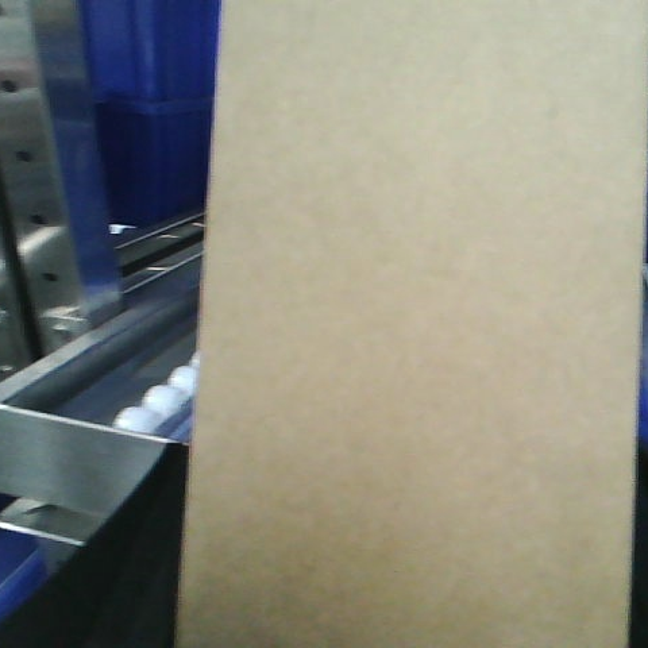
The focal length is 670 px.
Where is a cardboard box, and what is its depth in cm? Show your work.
Position in the image: (421, 309)
Edges: (200, 315), (638, 333)
Size in the image = sqrt((638 - 200)**2 + (333 - 315)**2) = 438 px
True size ~ 5.5 cm
Depth = focal length * true size / size in the image = 670 * 5.5 / 438 = 8.4 cm
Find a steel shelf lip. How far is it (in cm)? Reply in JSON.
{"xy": [57, 454], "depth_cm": 43.4}
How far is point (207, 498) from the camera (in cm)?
8.5
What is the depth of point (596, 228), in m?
0.084
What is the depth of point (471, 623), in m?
0.085
